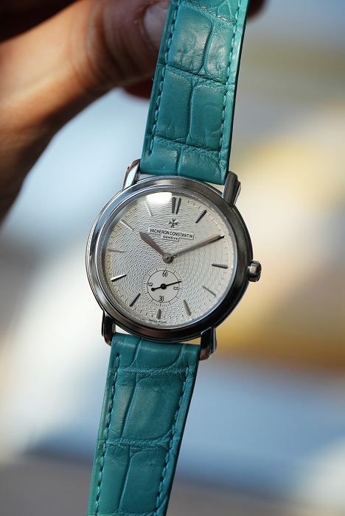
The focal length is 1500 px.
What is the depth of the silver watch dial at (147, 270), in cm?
31.3
